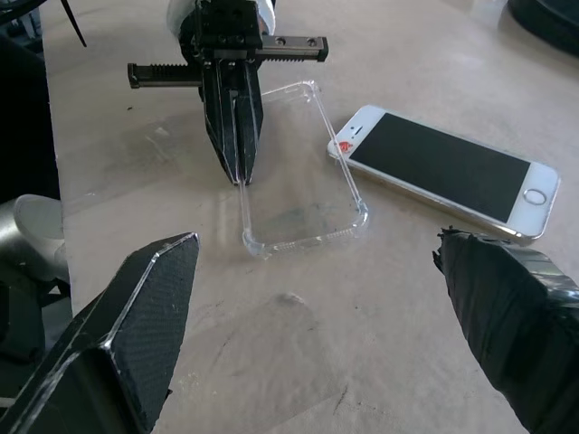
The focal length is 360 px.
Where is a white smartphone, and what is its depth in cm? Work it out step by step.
Pixel: (505, 192)
Edge pixels: (338, 134), (550, 208)
Span in the image = √((550 - 338)² + (208 - 134)²) = 225 px
True span ≈ 12.4 cm
Distance = focal length · true span / span in the image = 360 · 12.4 / 225 = 19.8 cm
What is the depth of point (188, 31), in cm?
21.6
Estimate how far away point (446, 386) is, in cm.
13.8
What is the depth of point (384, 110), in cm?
23.6
